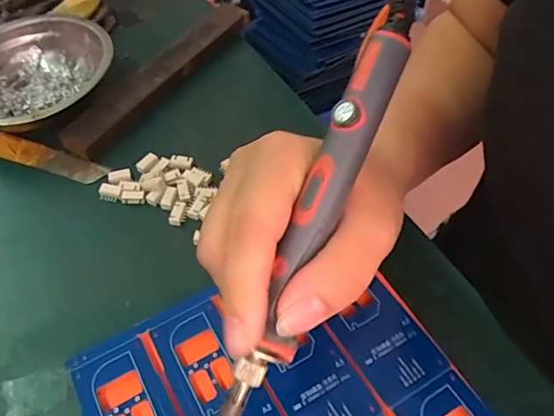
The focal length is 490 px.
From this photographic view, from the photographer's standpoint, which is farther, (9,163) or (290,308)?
(9,163)

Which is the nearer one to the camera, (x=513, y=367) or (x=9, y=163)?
(x=513, y=367)

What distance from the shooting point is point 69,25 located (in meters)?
0.394

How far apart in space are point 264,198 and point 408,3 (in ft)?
0.331

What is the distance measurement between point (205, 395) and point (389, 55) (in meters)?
0.169

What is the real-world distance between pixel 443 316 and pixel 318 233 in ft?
0.429

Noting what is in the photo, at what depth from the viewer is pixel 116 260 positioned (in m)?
0.299

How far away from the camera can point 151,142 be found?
0.352 m

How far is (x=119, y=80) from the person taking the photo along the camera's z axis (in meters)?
0.377

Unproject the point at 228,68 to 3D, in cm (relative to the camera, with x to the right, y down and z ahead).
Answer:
(-4.1, -12.0, 41.6)

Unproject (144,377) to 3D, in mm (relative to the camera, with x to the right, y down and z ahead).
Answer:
(-63, 80, 236)

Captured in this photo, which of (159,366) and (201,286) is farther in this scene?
(201,286)

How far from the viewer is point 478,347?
277 mm

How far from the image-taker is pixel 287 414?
22.9cm

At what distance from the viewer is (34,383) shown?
25.5 centimetres

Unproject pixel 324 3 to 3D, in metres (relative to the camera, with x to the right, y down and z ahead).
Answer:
(0.063, -0.275, 0.653)

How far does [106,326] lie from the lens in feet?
0.906

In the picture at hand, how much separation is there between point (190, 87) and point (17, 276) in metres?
0.194

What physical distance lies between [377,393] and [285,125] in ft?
0.687

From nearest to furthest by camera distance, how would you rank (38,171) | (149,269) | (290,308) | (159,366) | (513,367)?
(290,308) → (159,366) → (513,367) → (149,269) → (38,171)

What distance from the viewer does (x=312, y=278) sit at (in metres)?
0.181

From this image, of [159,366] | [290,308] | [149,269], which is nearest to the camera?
[290,308]

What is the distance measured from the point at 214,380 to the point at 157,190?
0.138 metres
